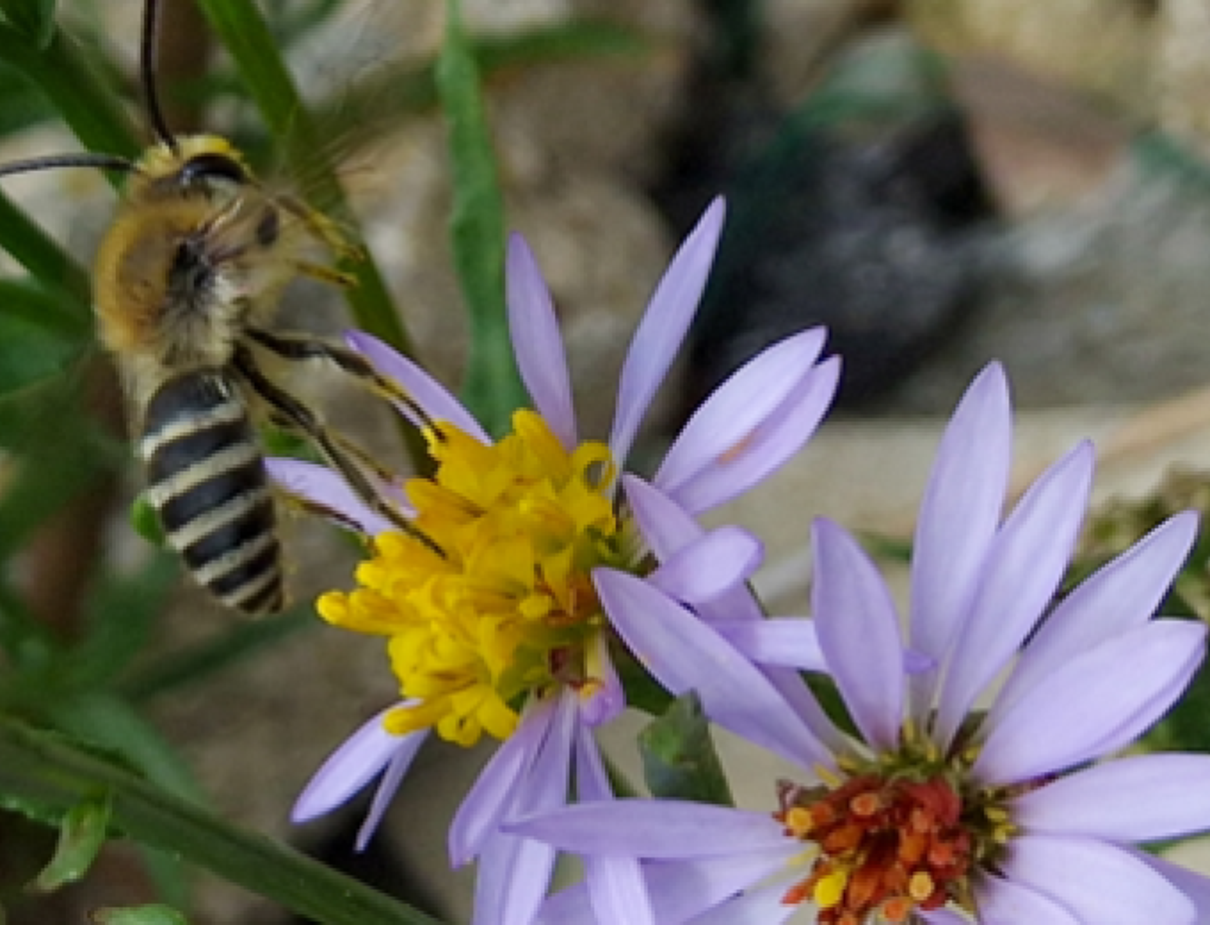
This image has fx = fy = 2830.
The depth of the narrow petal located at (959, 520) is 10 cm.
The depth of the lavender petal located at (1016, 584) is 10 cm.
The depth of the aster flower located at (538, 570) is 11 cm.
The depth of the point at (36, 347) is 13 cm.
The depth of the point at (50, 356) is 13 cm.
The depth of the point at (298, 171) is 12 cm.
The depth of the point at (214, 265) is 13 cm.
